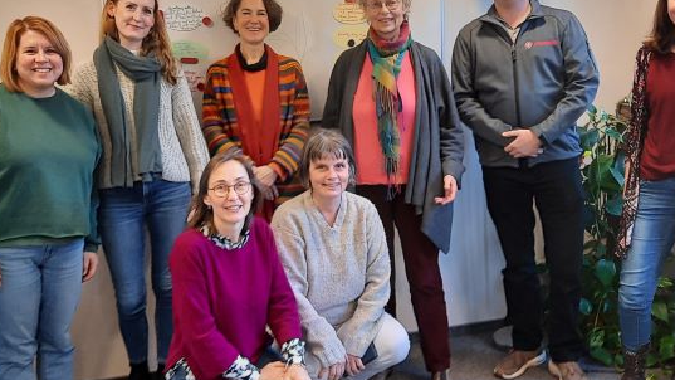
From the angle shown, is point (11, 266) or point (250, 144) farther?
point (250, 144)

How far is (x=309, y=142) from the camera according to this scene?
242 cm

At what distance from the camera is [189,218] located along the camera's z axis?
2.16 m

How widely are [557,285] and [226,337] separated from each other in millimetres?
1280

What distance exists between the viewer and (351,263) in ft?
8.17

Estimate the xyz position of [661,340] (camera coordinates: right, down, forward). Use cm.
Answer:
(122, 57, 294)

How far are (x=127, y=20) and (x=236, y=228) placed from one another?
81cm

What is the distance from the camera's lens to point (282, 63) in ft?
8.99

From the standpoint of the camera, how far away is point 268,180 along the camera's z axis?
263 cm

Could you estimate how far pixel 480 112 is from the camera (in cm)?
272

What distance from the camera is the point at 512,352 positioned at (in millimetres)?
2970

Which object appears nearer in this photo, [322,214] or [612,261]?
[322,214]

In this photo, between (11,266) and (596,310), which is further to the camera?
(596,310)

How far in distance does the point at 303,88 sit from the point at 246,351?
1015 mm

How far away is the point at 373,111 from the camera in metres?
2.64

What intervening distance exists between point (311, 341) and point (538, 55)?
4.05 ft

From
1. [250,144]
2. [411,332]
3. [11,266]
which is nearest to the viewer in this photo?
[11,266]

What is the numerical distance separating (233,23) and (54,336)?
120cm

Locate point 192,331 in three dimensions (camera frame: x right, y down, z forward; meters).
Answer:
(-0.38, 0.37, 2.04)

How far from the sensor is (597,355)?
2.94m

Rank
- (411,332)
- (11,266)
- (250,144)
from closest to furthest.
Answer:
(11,266) < (250,144) < (411,332)

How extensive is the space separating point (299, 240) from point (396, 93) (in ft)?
1.98

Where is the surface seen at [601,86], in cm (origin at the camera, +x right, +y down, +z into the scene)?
(115, -45, 341)
